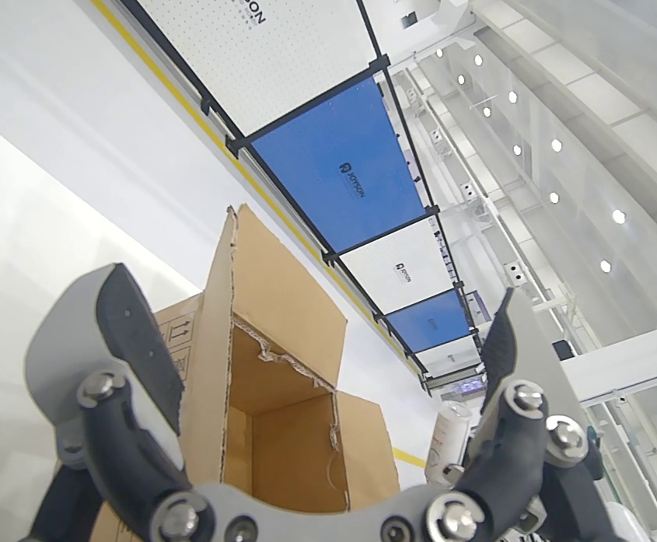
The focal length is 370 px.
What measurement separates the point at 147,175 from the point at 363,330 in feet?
8.832

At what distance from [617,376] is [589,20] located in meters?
6.506

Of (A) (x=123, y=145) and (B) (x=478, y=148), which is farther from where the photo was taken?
(B) (x=478, y=148)

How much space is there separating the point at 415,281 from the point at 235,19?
2.879m

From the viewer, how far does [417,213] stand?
3207mm

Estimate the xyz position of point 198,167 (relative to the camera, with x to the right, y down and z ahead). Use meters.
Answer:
(-0.713, -0.571, 2.023)

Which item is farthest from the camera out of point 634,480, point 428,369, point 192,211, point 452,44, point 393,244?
point 452,44

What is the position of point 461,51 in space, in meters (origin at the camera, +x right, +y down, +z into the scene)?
(3.230, -5.347, 8.955)

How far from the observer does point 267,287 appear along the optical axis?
44.8 cm

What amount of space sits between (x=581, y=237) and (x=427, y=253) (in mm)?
5928

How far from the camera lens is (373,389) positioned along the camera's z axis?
3.396 metres

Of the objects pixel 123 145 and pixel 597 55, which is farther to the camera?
pixel 597 55

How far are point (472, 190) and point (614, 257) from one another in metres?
3.035

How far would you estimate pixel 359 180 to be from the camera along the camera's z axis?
287.6cm

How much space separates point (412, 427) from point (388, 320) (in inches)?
48.56

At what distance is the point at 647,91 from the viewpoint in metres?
6.153

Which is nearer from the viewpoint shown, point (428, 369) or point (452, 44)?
point (428, 369)

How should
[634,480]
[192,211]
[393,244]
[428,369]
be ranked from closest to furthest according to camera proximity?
[192,211], [393,244], [428,369], [634,480]

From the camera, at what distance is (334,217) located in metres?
3.147

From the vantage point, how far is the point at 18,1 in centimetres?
125.0

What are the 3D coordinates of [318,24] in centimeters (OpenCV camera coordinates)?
(-5.7, -135.9, 201.6)

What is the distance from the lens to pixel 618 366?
5.944m

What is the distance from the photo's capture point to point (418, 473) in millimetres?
3645
